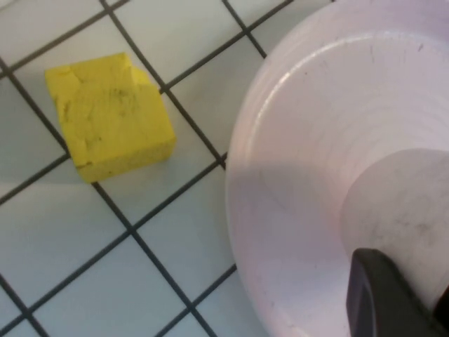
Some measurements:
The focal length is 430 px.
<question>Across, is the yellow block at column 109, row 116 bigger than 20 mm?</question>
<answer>yes</answer>
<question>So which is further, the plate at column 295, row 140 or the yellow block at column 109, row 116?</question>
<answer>The plate is farther.</answer>
